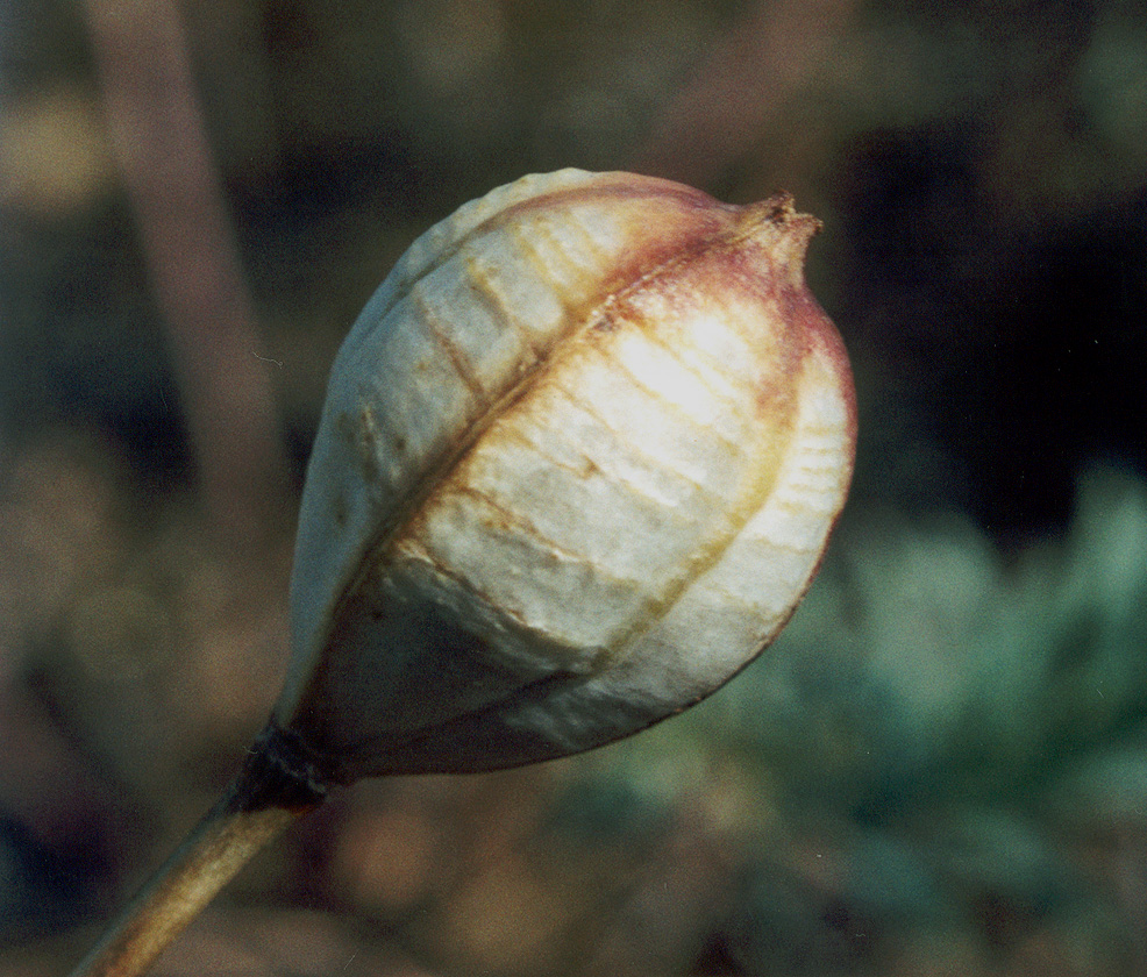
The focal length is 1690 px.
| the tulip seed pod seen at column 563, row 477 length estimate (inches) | 1.2 |
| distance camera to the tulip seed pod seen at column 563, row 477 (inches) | 2.6 |
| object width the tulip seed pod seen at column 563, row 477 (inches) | 0.8 |
